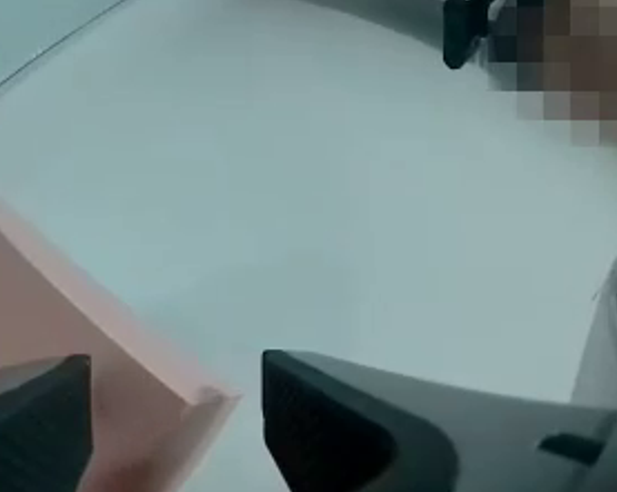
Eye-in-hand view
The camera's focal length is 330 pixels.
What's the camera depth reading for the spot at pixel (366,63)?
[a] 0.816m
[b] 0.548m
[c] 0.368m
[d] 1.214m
[d]

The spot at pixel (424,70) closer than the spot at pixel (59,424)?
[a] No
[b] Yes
[a]

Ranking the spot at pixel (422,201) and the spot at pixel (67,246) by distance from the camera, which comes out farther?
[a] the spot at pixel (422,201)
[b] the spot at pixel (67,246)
[a]

